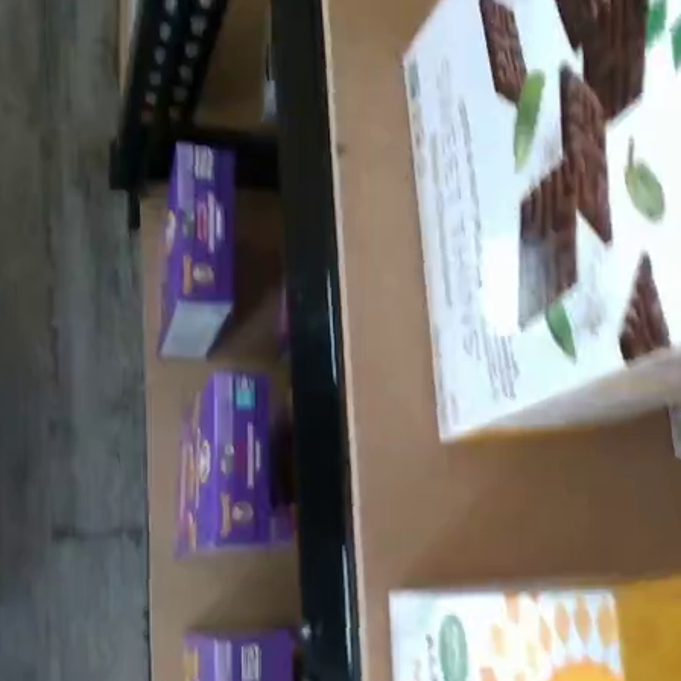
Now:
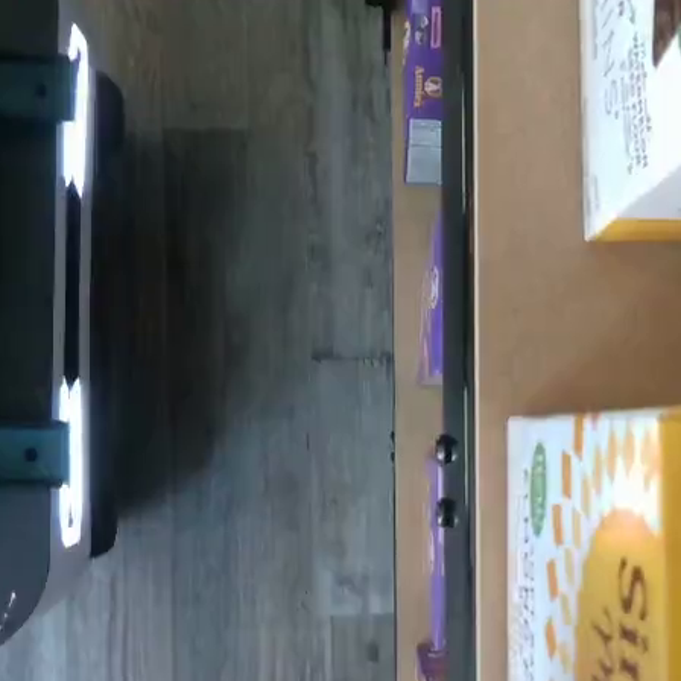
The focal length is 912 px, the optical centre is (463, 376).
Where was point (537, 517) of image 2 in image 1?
[454, 677]
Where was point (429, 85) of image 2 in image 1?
[197, 272]
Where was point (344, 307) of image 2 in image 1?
[89, 483]
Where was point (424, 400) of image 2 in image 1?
[182, 574]
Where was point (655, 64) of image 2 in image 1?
[522, 330]
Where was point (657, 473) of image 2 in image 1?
[616, 634]
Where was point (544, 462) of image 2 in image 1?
[462, 632]
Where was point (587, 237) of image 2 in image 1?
[443, 437]
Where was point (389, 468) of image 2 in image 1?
[140, 651]
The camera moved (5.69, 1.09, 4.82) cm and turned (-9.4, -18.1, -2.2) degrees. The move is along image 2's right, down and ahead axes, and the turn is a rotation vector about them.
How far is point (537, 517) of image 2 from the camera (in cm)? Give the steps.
Match in image 1: (454, 677)
Lens distortion: small
With the camera's turn undone = (454, 677) rotated by (9.4, 18.1, 2.2) degrees = (737, 532)
Disparity in x = 737 - 537 = 200 px
Pixels from centre = 737 - 463 = 274 px
Depth = (focal length * move right - pixels from centre * move ahead) / disparity = (912 * 5.69 - 274 * 4.82) / 200 = (5189.28 - 1320.68) / 200 = 3868.6 / 200 = 19.3 cm
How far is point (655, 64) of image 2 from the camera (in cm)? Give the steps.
Match in image 1: (522, 330)
Lens distortion: small
With the camera's turn undone = (522, 330) rotated by (9.4, 18.1, 2.2) degrees = (839, 175)
Disparity in x = 839 - 655 = 184 px
Pixels from centre = 839 - 463 = 376 px
Depth = (focal length * move right - pixels from centre * move ahead) / disparity = (912 * 5.69 - 376 * 4.82) / 184 = (5189.28 - 1812.32) / 184 = 3376.96 / 184 = 18.4 cm
